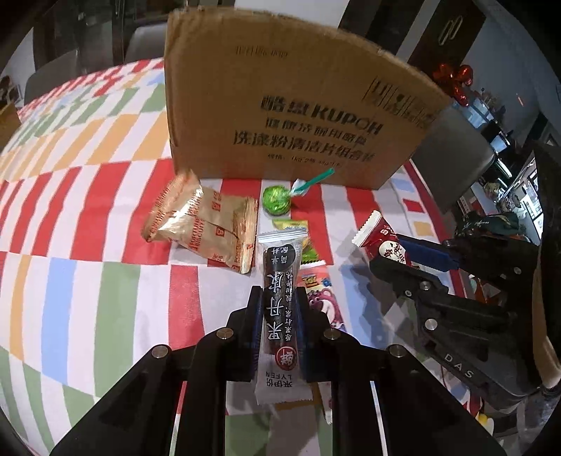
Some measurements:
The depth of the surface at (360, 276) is 0.184 m.
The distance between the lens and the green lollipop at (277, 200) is 0.176 m.
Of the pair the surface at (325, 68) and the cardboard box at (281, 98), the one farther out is the cardboard box at (281, 98).
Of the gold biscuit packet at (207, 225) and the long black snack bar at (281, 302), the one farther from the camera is the gold biscuit packet.
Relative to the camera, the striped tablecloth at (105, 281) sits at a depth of 0.128 m.
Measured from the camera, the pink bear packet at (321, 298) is 0.154 m away.
